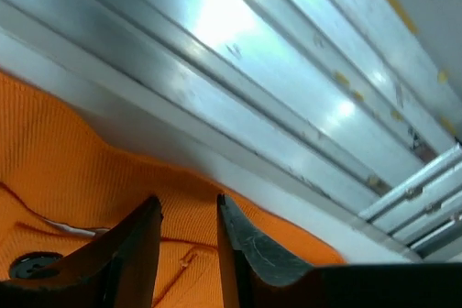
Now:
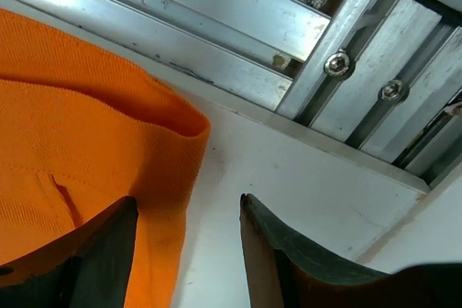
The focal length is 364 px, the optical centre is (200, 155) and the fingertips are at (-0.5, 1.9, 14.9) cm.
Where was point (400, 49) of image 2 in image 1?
[450, 185]
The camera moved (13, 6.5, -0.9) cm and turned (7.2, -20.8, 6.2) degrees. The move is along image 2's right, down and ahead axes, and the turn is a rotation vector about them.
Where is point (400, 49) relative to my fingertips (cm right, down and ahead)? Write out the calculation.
Match in image 1: (450, 185)
Lens distortion: small
With the camera's turn undone = (450, 185) rotated by (-7.2, 20.8, -6.2) degrees = (740, 207)
Disparity in x = 740 - 400 = 340 px
Pixels from centre = 740 - 200 = 540 px
Depth = (focal length * move right - pixels from centre * move ahead) / disparity = (364 * 13 - 540 * (-0.9)) / 340 = (4732 - (-486)) / 340 = 5218 / 340 = 15.3 cm
Right of the camera: about 8.5 cm
Down from the camera: about -4.6 cm
From the fingertips = (right, down, depth) - fingertips = (8.5, -4.6, 15.3) - (-0.5, 1.9, 14.9) = (9.0, -6.5, 0.4) cm
Would closing now pinch that exact spot? no
